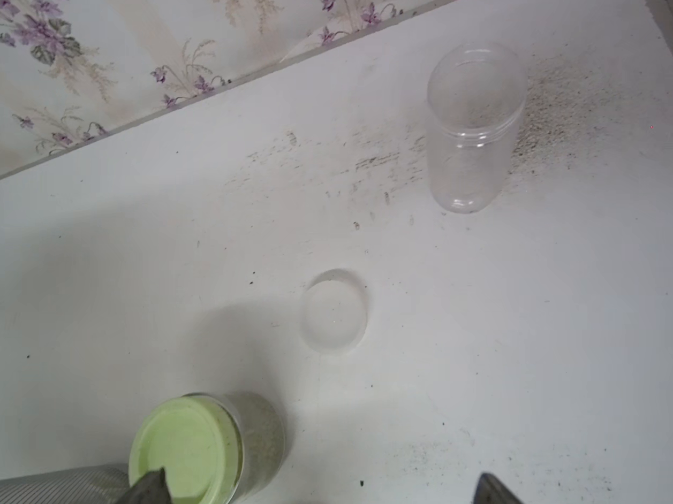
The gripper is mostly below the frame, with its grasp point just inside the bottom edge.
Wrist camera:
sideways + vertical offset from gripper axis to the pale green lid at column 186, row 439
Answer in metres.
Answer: Left: 0.09 m / down: 0.11 m.
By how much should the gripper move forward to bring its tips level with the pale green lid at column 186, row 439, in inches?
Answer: 5 in.
